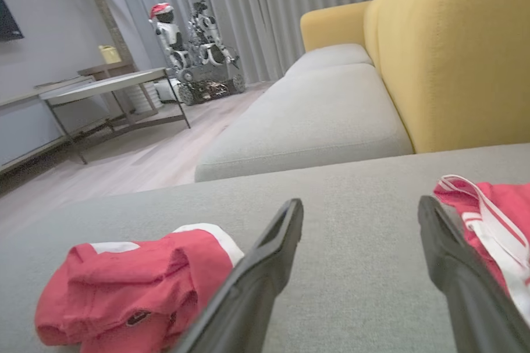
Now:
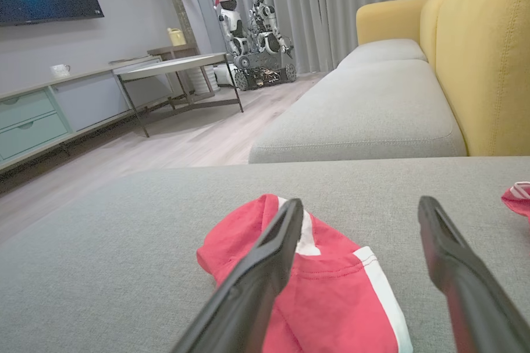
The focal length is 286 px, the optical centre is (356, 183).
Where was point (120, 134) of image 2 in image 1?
[53, 164]
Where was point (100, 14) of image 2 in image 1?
[19, 35]
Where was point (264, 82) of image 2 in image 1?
[211, 95]
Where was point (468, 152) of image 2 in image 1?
[413, 150]
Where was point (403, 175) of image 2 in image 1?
[347, 179]
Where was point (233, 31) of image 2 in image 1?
[172, 45]
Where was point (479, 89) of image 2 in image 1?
[416, 89]
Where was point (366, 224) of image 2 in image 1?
[310, 232]
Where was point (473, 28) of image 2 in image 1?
[405, 32]
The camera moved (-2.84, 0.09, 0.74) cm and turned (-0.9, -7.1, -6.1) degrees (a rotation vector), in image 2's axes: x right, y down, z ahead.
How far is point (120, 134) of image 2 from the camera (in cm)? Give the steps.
Same point in image 1: (53, 164)
Lens distortion: too large to triangulate
Depth ≈ 234.6 cm
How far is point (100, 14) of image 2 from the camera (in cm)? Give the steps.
Same point in image 1: (19, 35)
Lens distortion: too large to triangulate
Depth ≈ 233.5 cm
